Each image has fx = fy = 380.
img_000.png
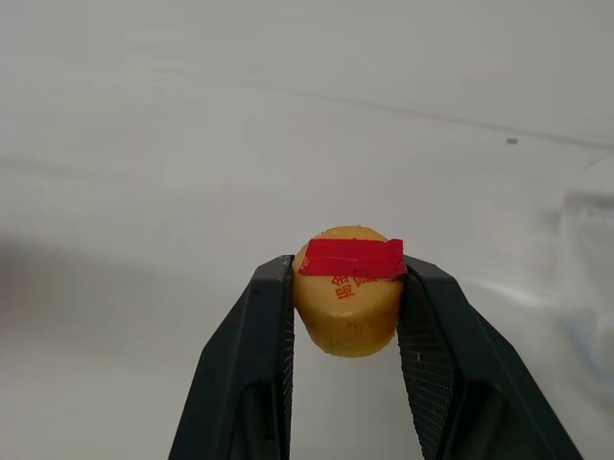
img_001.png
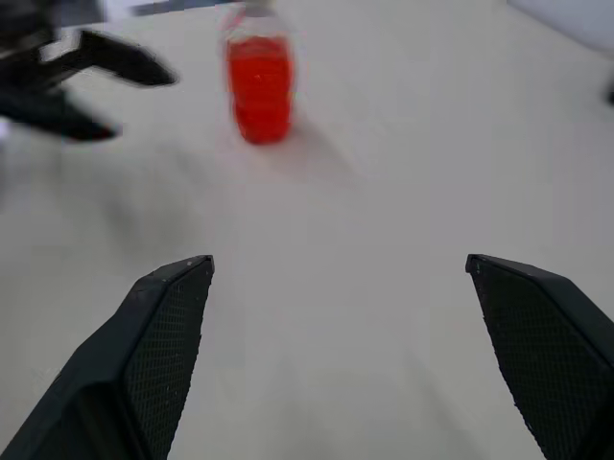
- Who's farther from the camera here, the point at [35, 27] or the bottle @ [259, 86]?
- The bottle @ [259, 86] is the farther one.
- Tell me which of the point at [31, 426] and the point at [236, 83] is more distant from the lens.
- The point at [236, 83] lies farther out.
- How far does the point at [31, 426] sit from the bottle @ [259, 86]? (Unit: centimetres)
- 33.9 centimeters
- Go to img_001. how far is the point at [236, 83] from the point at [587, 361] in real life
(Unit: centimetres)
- Around 34.7 centimeters, point to point.
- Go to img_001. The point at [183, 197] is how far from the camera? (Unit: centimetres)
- Its depth is about 34.9 centimeters.
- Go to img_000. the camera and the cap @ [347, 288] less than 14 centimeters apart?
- yep
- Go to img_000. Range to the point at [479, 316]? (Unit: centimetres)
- The point at [479, 316] sits about 6.9 centimeters away.
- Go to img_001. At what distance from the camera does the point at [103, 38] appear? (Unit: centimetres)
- It's about 27.8 centimeters away.
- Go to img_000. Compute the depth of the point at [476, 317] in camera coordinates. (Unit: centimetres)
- 6.8 centimeters from the camera.
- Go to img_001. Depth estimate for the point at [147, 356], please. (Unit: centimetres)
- Roughly 6.4 centimeters from the viewpoint.
